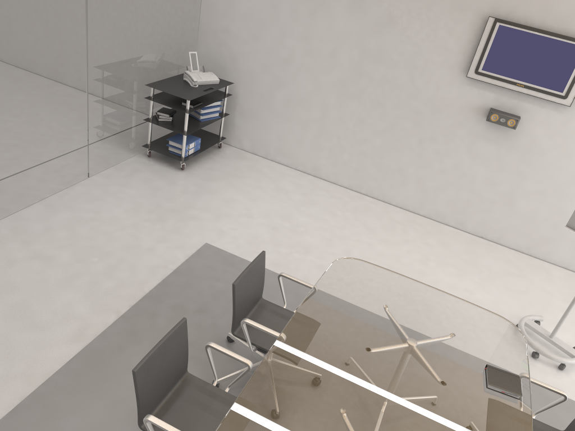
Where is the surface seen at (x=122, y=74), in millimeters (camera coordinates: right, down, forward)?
(-1673, -1428, 5054)

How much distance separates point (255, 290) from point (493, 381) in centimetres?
149

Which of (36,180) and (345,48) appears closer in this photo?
(36,180)

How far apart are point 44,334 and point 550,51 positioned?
16.1 ft

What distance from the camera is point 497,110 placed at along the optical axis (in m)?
5.05

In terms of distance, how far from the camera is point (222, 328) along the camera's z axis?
3693 millimetres

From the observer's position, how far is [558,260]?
216 inches

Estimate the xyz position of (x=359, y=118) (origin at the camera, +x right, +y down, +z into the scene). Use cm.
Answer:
(83, -111, 571)

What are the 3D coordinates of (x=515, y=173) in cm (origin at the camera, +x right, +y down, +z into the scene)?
(242, -45, 529)

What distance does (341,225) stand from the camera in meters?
5.33

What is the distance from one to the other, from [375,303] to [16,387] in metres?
2.23

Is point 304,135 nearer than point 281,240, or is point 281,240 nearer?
point 281,240

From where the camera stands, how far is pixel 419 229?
18.4 ft

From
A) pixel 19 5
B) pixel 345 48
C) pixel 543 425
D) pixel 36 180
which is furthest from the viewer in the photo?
pixel 345 48

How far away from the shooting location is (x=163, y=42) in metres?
5.48

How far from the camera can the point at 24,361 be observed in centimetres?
313

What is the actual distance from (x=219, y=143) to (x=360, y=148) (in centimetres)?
180

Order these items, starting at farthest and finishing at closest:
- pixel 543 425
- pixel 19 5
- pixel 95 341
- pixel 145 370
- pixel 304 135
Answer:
1. pixel 304 135
2. pixel 19 5
3. pixel 95 341
4. pixel 543 425
5. pixel 145 370

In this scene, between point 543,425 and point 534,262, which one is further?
point 534,262

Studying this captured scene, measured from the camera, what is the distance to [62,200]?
4.71 meters

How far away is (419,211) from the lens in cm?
589

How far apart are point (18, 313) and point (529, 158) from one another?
4.88 meters

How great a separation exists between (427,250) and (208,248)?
2.31 meters
